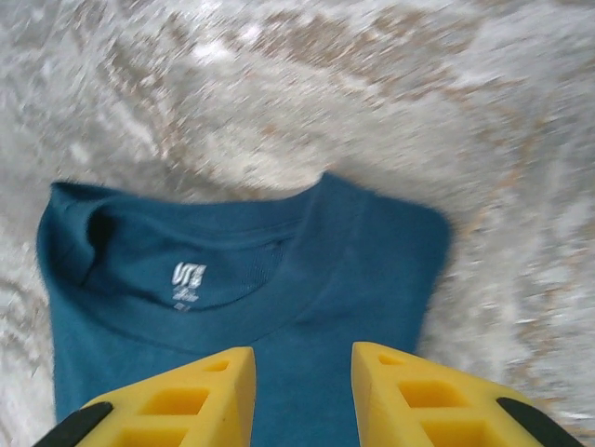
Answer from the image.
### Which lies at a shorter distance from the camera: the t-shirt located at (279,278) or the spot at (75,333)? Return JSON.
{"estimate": "t-shirt located at (279,278)"}

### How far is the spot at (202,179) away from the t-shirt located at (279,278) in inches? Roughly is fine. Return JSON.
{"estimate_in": 4}

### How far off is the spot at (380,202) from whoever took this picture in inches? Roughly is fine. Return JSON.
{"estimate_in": 6}

